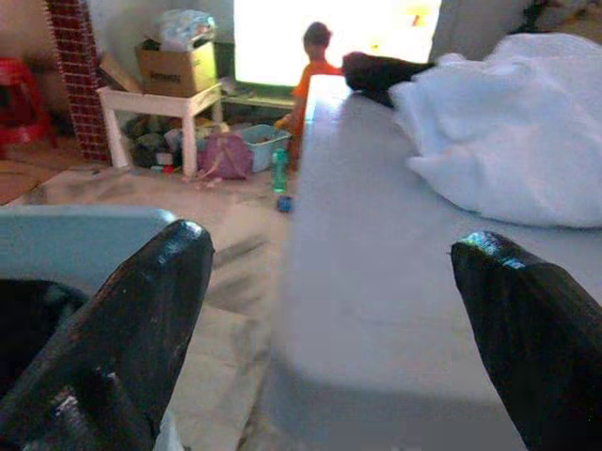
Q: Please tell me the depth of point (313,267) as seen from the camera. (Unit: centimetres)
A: 20.1 centimetres.
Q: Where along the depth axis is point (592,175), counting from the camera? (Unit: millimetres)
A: 256 millimetres.
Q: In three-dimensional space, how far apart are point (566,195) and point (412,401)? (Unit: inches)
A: 8.1 inches.
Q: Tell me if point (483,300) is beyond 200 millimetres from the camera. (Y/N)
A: N.
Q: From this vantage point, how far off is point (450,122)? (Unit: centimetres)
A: 30.9 centimetres.
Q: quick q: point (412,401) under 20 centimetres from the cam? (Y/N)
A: Y.
